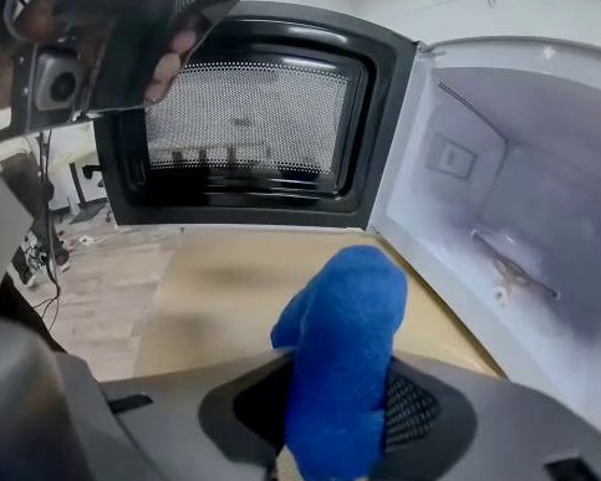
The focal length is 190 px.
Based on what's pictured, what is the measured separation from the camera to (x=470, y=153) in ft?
0.728

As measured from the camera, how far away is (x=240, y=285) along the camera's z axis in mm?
173

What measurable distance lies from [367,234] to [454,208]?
0.180m

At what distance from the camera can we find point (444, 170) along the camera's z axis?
237 millimetres

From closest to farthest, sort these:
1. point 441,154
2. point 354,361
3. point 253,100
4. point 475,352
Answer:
point 354,361
point 475,352
point 253,100
point 441,154

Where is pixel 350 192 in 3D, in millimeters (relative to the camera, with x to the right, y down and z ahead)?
(59, -59, 219)

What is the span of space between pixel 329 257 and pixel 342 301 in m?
0.138

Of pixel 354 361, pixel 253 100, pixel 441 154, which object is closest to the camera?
pixel 354 361

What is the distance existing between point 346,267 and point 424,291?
0.149 m

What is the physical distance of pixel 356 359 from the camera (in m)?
0.070

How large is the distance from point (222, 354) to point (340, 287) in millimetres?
103

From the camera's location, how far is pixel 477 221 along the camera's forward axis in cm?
26.9

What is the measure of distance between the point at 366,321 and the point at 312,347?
27 mm

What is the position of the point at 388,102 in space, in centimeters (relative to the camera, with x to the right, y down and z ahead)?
(8.6, -14.9, 16.2)

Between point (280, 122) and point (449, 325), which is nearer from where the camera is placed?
point (449, 325)

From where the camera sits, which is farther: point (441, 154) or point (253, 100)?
point (441, 154)

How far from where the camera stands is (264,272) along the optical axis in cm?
18.8

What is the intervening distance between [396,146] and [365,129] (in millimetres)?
42

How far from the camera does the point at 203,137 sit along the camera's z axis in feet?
0.613

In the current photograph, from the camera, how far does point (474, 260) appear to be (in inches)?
6.70

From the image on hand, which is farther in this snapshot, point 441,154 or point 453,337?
point 441,154

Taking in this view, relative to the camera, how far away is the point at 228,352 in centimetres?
12.2

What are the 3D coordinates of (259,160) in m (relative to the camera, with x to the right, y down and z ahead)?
(-0.047, -0.088, 0.205)
